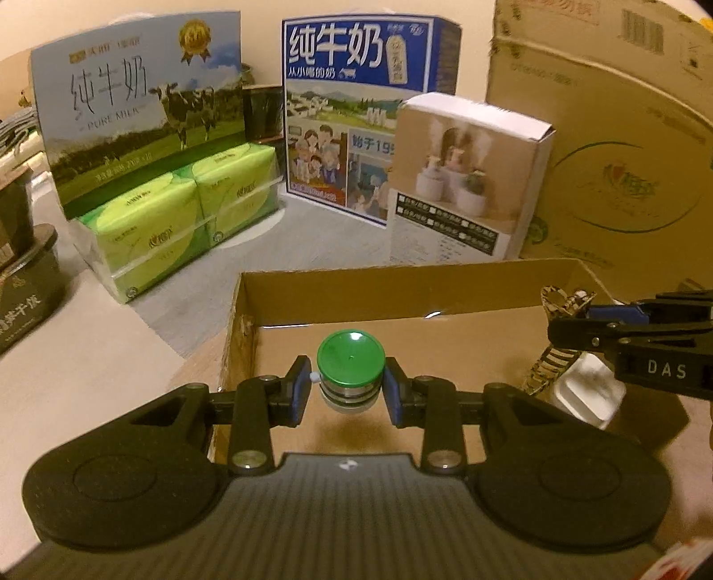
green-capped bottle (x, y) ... column 351, row 363
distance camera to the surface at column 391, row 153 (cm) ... 37.8
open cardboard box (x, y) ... column 446, row 276
